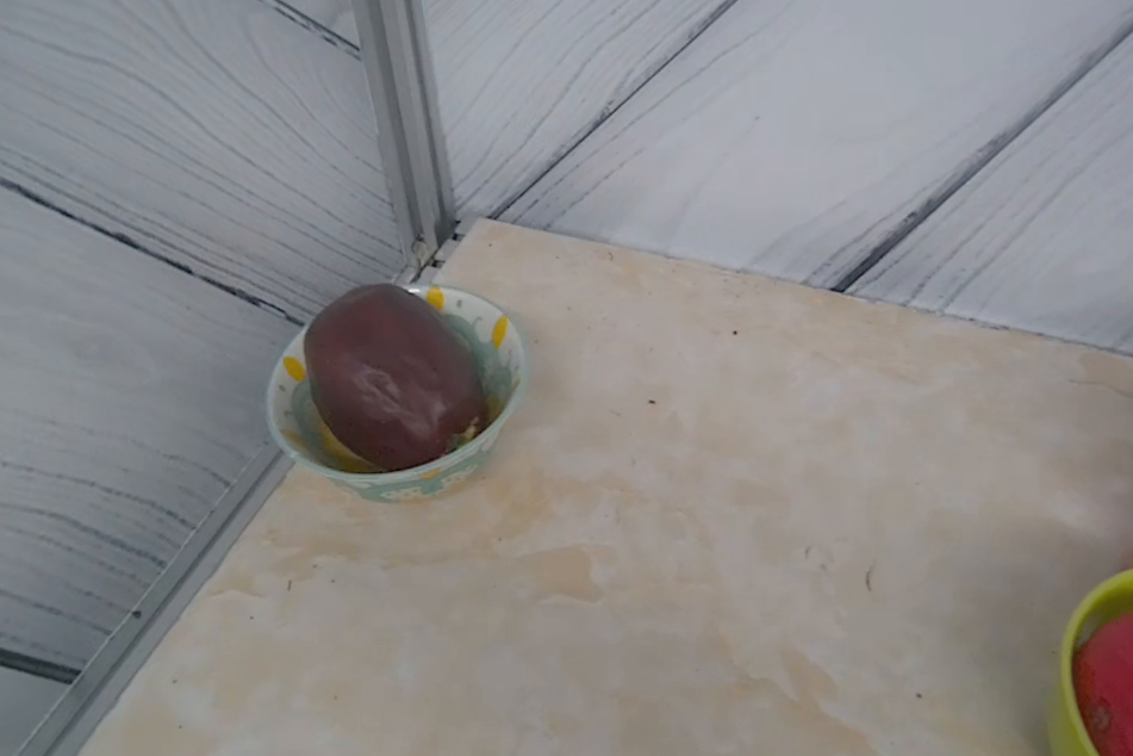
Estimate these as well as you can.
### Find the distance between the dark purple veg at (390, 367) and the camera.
Around 0.341 meters.

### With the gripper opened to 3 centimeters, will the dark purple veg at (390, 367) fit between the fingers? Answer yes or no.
no

